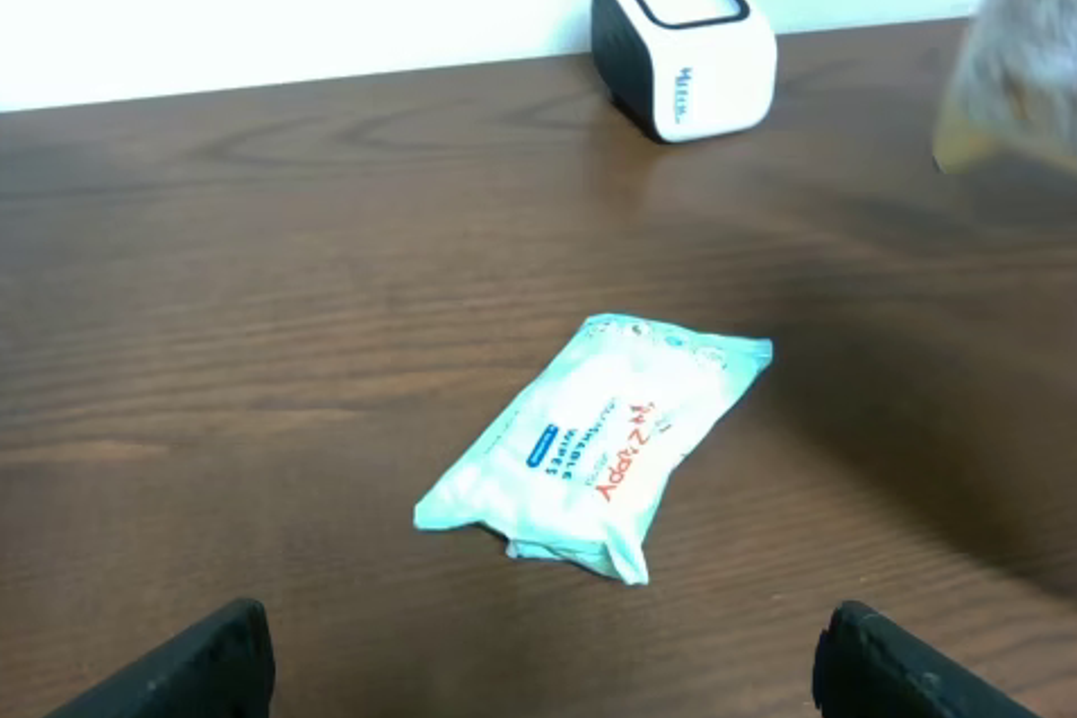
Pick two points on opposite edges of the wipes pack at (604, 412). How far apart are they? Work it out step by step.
Actual size ~ 10.2 cm
Opposite edges: (525, 555), (655, 323)
Apparent size = sqrt((655 - 525)**2 + (555 - 323)**2) = 266 px
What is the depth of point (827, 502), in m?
0.267
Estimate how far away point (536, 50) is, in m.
0.571
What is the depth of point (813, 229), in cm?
39.9
